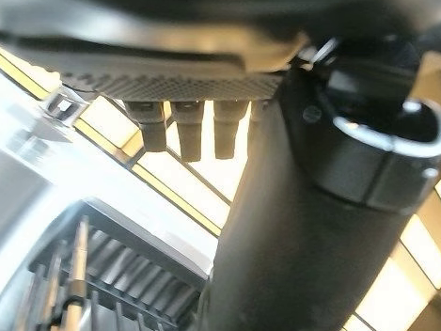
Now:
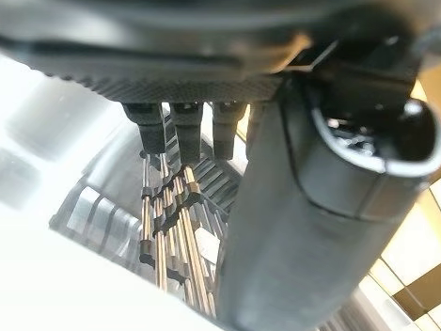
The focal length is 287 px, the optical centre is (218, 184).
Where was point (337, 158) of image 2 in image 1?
moved
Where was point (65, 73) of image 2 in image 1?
on the gripper
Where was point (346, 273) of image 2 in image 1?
on the gripper
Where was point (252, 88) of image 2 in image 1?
on the gripper
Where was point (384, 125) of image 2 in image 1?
on the gripper
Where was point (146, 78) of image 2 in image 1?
on the gripper
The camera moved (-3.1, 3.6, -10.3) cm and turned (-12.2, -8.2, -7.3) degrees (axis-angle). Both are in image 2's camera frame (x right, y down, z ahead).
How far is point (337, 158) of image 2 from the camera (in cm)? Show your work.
Match in image 1: it moved, so can't triangulate
Depth ≈ 5.1 cm
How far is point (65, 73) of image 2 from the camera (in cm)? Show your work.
Match in image 1: it moves with the camera, so can't triangulate
Depth ≈ 6.4 cm
